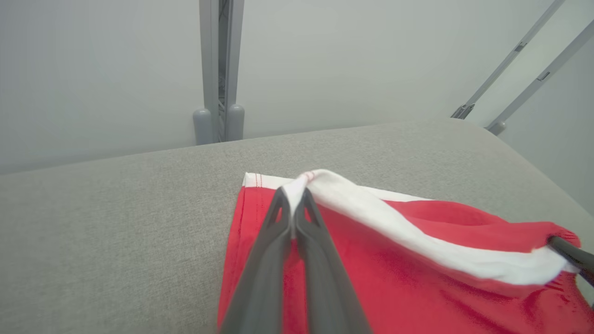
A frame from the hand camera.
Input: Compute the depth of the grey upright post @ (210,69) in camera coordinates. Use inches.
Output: 17.5 in.
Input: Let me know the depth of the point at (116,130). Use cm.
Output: 44.4 cm.
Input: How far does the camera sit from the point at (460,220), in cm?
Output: 23.1 cm.
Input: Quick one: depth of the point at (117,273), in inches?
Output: 6.0 in.
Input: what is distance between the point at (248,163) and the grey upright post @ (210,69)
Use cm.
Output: 29.2 cm.
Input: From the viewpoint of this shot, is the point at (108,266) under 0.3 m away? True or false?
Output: True.
